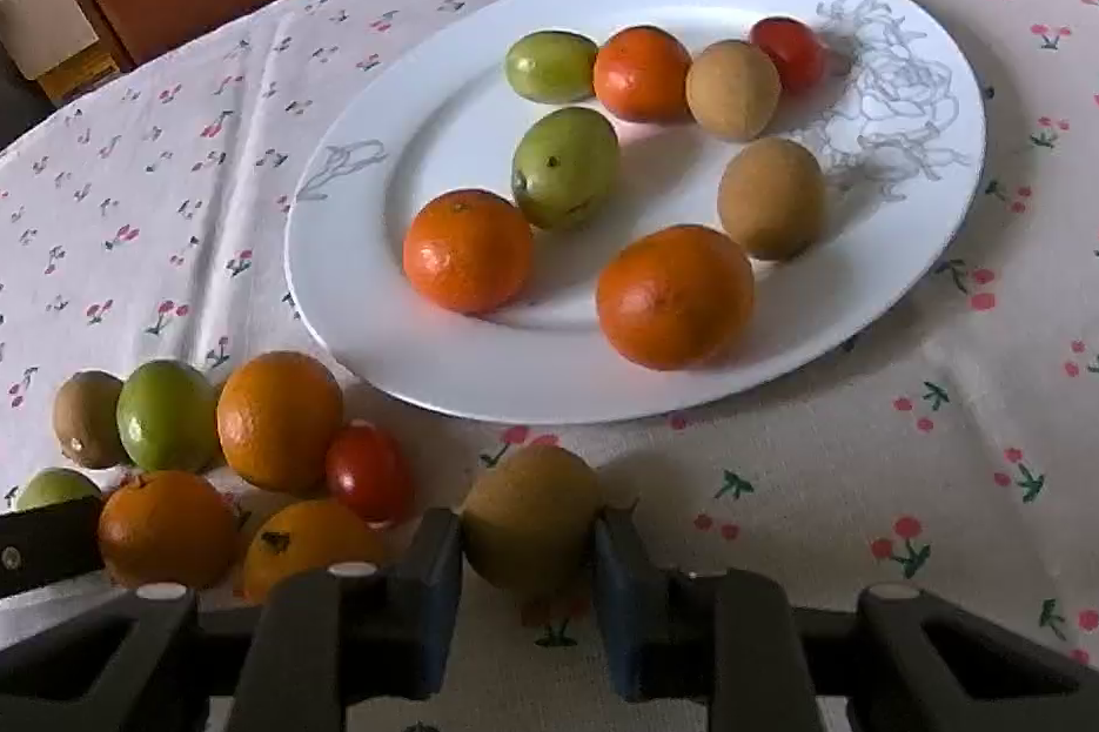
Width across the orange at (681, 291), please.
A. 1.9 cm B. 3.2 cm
B

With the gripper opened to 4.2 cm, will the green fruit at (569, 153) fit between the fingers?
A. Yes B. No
A

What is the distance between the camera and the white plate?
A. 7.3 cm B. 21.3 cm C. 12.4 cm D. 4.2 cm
B

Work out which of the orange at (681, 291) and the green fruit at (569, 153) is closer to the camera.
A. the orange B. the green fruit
A

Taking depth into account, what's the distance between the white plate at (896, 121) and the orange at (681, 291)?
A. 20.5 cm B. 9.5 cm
B

